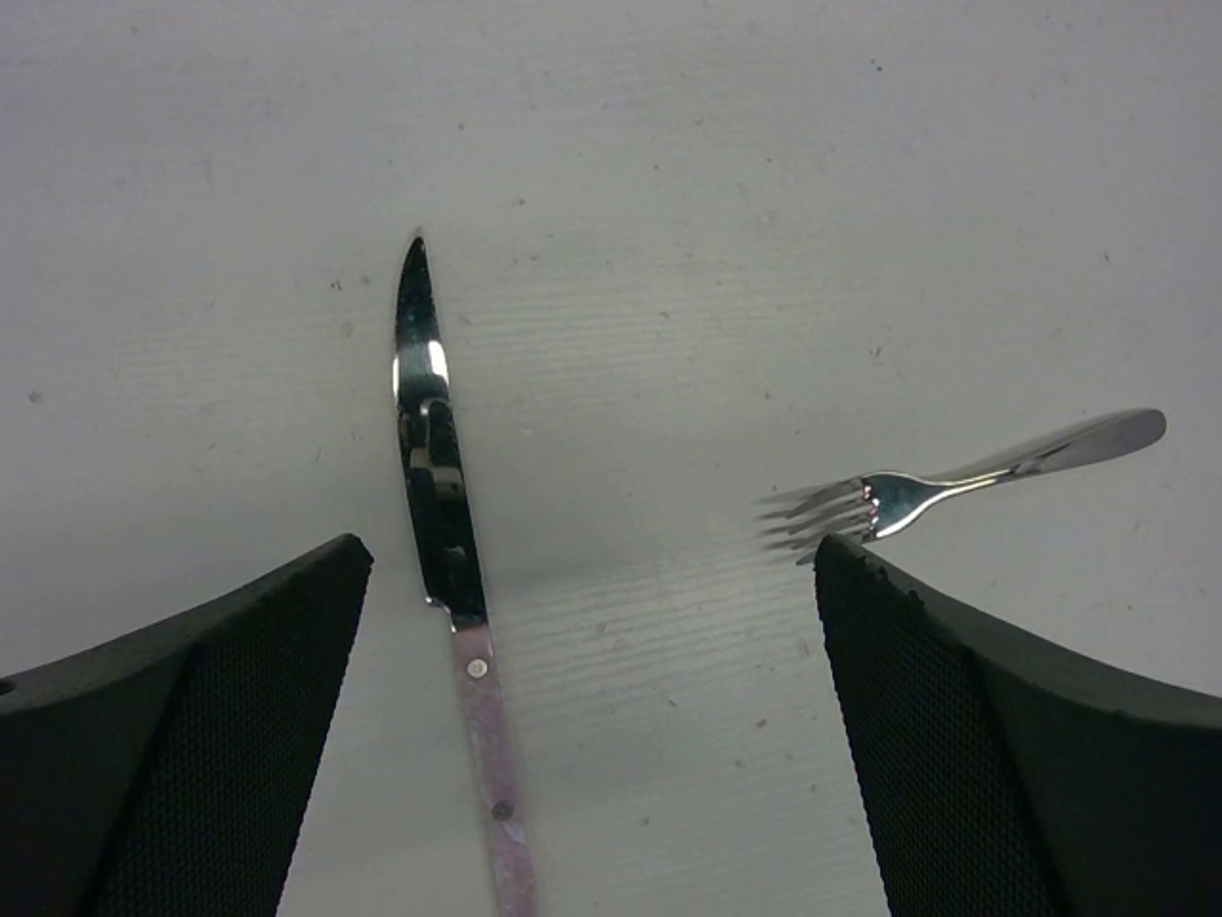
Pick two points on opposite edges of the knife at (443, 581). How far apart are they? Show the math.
True span ≈ 1.7 cm
Edges: (424, 585), (480, 576)
Apparent span = √((480 - 424)² + (585 - 576)²) = 57 px
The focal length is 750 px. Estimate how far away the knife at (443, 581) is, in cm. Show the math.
Distance = focal length · true span / apparent span = 750 · 1.7 / 57 = 22.4 cm
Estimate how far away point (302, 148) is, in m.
0.215
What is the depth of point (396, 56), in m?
0.220
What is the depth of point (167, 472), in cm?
21.1
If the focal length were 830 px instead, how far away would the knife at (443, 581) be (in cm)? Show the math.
Distance = focal length · true span / apparent span = 830 · 1.7 / 57 = 24.8 cm
